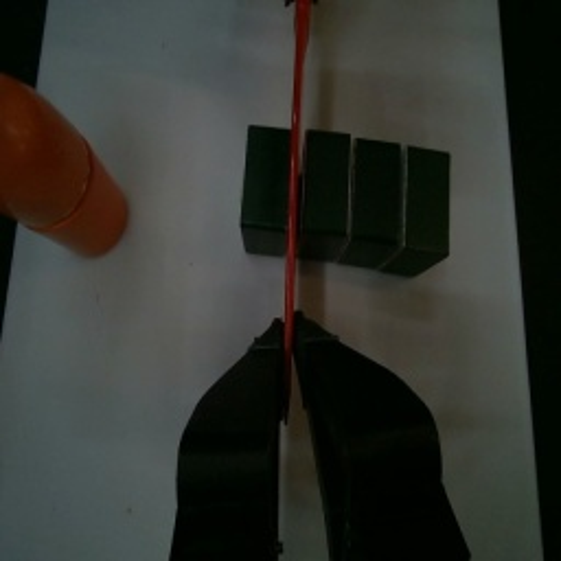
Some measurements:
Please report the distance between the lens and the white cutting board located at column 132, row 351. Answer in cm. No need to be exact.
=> 19 cm
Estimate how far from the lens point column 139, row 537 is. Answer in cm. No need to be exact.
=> 17 cm
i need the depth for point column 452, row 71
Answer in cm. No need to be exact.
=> 21 cm
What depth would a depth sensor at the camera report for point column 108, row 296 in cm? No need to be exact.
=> 19 cm
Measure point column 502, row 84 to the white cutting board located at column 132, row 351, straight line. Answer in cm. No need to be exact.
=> 25 cm
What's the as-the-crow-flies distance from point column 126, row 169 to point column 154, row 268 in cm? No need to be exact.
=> 5 cm
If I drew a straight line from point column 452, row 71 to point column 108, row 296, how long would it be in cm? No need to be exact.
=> 23 cm
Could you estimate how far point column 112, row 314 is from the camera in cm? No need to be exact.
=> 19 cm
